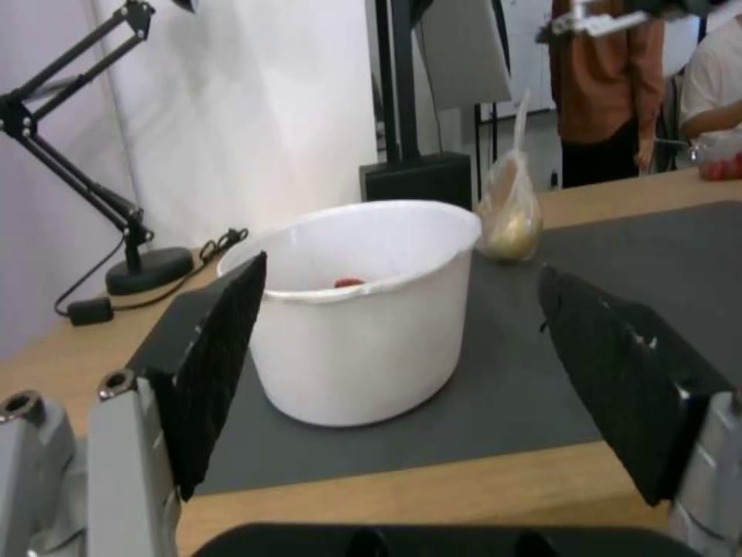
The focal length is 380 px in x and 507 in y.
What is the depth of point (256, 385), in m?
0.357
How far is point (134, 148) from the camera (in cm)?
79.4
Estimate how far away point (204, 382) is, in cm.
9.2
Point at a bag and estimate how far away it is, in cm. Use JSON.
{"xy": [508, 210], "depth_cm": 47.8}
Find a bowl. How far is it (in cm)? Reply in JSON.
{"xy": [352, 354], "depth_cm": 25.7}
